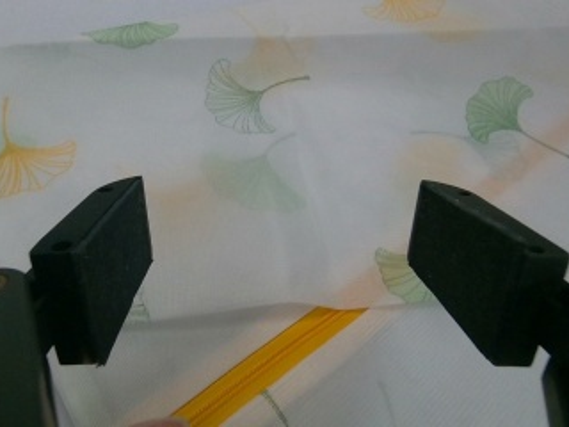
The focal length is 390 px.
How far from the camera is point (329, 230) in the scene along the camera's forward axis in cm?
18.1

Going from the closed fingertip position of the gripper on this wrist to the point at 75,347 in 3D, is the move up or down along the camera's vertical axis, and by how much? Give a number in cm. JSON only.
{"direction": "down", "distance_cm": 3.1}

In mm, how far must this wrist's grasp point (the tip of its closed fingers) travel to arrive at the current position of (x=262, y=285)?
64

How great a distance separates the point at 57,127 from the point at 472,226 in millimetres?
202

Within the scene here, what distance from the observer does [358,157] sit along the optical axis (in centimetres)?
21.0

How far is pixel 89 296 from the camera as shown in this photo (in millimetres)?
71

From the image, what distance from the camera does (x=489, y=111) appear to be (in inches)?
9.68

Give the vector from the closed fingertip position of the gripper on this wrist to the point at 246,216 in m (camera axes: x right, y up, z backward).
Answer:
(-0.014, -0.006, -0.072)

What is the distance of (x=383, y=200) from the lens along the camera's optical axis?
0.20 meters

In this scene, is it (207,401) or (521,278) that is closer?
(521,278)

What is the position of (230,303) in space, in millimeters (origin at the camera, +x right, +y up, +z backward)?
(-22, -36, -154)

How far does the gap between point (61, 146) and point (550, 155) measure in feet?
0.88

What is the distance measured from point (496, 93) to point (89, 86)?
253 millimetres

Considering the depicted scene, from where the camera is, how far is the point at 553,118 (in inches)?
9.77

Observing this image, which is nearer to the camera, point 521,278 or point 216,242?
point 521,278

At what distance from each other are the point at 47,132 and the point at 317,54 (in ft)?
0.57

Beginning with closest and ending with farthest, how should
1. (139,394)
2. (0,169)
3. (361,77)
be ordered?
(139,394) < (0,169) < (361,77)

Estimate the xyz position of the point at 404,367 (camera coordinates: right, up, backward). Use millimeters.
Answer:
(45, -58, -150)

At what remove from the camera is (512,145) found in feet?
0.76

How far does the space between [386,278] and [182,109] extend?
0.467ft

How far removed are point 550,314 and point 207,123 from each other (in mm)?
178

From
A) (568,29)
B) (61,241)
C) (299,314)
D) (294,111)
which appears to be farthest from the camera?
(568,29)

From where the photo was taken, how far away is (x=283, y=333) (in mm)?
150

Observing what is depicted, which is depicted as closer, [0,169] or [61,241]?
[61,241]

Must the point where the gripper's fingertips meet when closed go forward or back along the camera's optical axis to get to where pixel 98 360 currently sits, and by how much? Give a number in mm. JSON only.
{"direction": "back", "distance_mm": 34}

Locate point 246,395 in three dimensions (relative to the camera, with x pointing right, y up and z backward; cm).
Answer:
(-1.4, -6.4, -13.5)

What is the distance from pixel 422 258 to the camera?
0.337 ft
